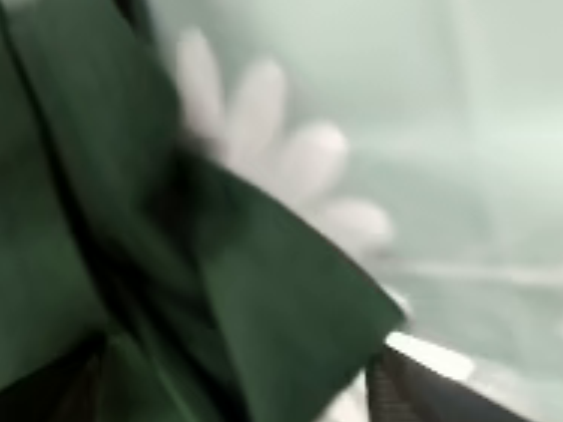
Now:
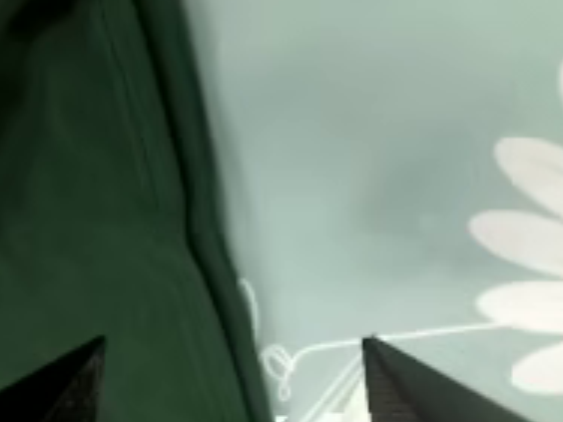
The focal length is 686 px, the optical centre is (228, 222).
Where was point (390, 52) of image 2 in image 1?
out of view
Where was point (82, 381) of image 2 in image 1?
on the gripper
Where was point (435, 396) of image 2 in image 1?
on the gripper
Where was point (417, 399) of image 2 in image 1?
on the gripper
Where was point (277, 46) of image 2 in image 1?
out of view
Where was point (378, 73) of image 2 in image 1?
out of view
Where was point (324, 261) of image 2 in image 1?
out of view
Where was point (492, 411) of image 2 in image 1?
on the gripper
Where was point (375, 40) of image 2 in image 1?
out of view
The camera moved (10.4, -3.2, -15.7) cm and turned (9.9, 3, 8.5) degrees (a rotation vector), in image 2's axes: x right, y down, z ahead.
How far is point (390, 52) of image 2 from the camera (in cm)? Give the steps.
Same point in image 1: out of view, so can't triangulate
Estimated depth ~ 17.3 cm
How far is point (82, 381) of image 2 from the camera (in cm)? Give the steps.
Same point in image 1: it moves with the camera, so can't triangulate
Estimated depth ~ 17.0 cm
